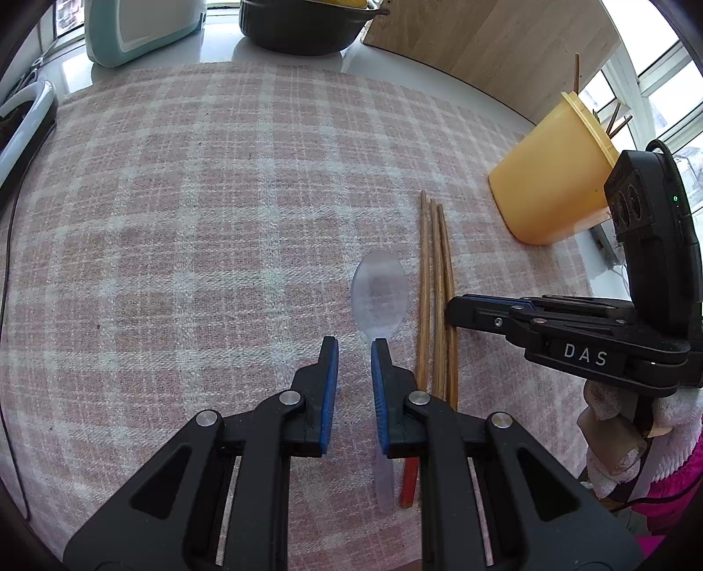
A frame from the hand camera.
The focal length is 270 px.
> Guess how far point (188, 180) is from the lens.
Around 13.8 centimeters.
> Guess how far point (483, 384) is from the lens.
Around 16.9 centimeters.
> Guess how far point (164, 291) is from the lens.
Around 11.5 centimeters.
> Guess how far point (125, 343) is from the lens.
Around 9.9 centimeters.
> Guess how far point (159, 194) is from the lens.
Around 12.8 centimeters.
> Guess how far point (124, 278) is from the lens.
Around 10.7 centimeters.
